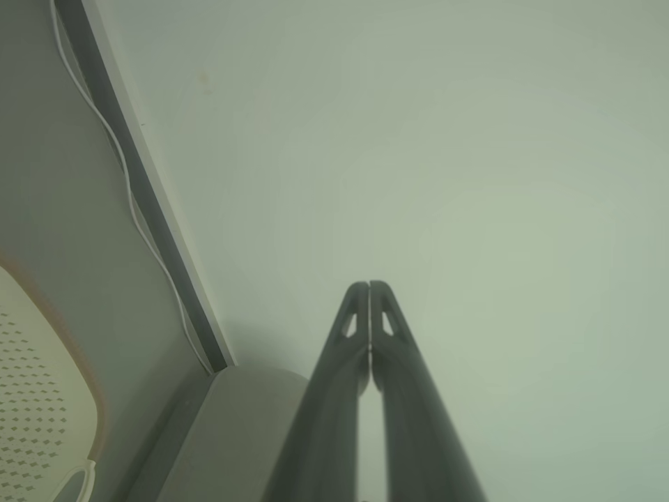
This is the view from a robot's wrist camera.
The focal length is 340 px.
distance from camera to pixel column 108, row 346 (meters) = 0.64
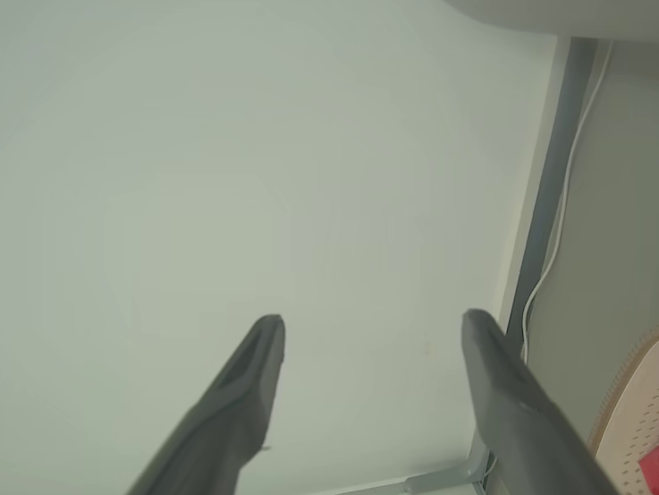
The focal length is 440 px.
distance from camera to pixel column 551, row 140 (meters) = 0.70
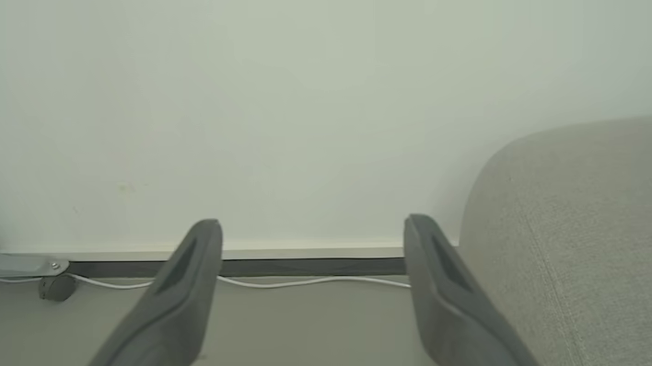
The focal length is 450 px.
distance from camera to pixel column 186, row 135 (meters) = 0.73
